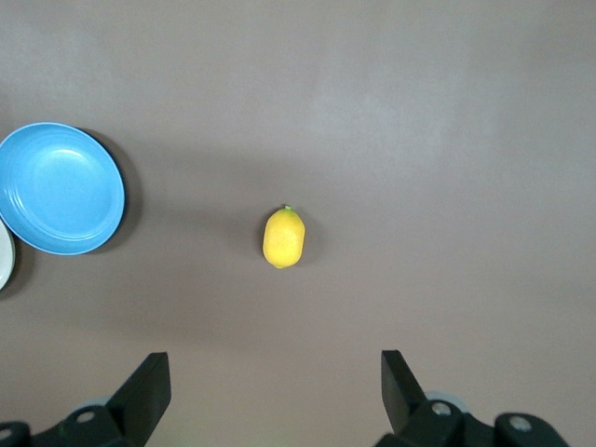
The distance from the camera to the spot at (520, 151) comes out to 530 millimeters.
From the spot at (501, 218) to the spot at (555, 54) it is 239 millimeters.
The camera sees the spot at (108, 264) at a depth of 587 millimeters.
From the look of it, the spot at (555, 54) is 499 millimeters from the camera.
